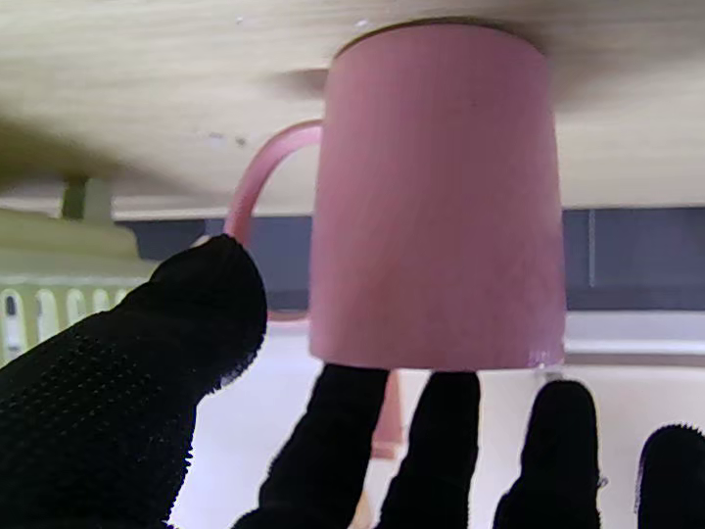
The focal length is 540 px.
[request] What's the depth to the surface at (x=517, y=417) (centimeters)? Round it. Tell me briefly.
[reply] 46 cm, roughly.
[request] Pick the nearer of the surface at (x=260, y=446) and the surface at (x=630, y=92). Tell me briefly.
[reply] The surface at (x=630, y=92) is closer.
[request] How far is the surface at (x=437, y=107) from where the picture was taken (centimeters)? Round it. Tell me briefly.
[reply] Close to 13 cm.
[request] Tell me how far it is between the surface at (x=74, y=236) and the surface at (x=91, y=148). Use centimeters. Round it. Tell me briefly.
[reply] Roughly 5 cm.
